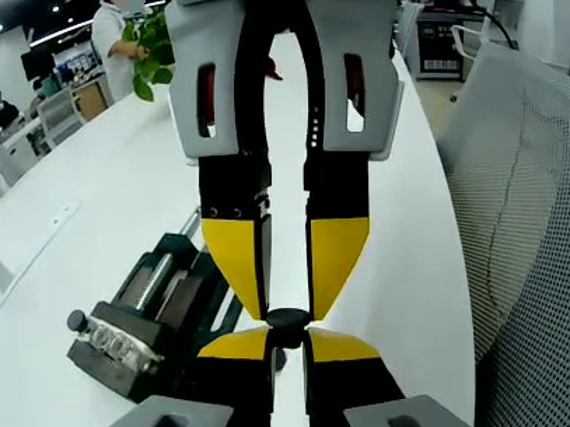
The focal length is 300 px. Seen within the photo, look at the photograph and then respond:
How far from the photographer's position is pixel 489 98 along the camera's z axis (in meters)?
0.260

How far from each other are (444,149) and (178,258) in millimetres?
352

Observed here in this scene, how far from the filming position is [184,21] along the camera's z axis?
0.088m

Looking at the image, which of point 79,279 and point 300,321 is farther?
point 79,279

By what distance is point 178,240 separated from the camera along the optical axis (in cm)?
24.9

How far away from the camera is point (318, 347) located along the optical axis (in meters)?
0.098

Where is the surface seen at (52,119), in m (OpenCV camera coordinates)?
(-2.350, -0.925, 2.203)

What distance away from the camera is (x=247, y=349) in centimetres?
9.1

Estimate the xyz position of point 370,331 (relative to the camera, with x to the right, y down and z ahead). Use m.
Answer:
(0.062, 0.086, 0.198)

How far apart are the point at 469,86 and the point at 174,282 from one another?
0.401 meters

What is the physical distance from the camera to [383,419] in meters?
0.053

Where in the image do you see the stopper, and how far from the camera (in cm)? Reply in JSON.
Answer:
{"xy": [286, 322], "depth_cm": 11.6}

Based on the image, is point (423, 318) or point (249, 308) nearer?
point (249, 308)

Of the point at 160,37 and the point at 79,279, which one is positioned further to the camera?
the point at 160,37

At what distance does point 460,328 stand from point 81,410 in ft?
1.032

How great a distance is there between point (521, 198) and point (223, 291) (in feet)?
0.912

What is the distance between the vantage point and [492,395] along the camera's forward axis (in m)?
0.147

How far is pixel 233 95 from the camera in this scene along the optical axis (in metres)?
0.095
